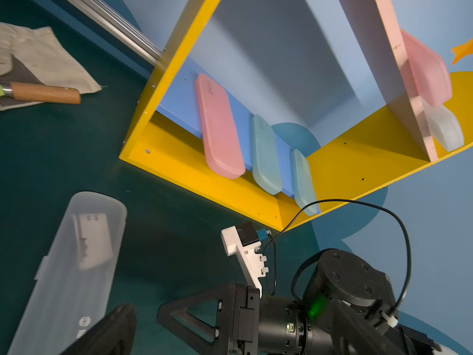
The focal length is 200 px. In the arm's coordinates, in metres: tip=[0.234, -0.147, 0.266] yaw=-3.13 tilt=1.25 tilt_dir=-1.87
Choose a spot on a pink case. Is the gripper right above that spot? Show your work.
Pink case: pixel (222, 149)
Spot straight below the gripper: (93, 337)
Gap right in the picture: about 0.061 m
Gap up in the picture: about 0.228 m
Picture right, in the arm's axes = (cos(yaw), sin(yaw)) = (cos(-3.13), sin(-3.13)) = (-1.000, -0.012)
Picture up, in the arm's axes = (-sin(yaw), cos(yaw)) = (0.012, -1.000)
Move = gap right * picture right + gap up * picture up = 0.061 * (-1.000, -0.012) + 0.228 * (0.012, -1.000) = (-0.058, -0.229) m
New position = tip + move = (0.234, -0.147) + (-0.058, -0.229) = (0.176, -0.376) m
Distance to move = sqrt((-0.058)^2 + (-0.229)^2) = 0.236 m
Lined up (within 0.02 m)? 0.236 >= 0.02, so no
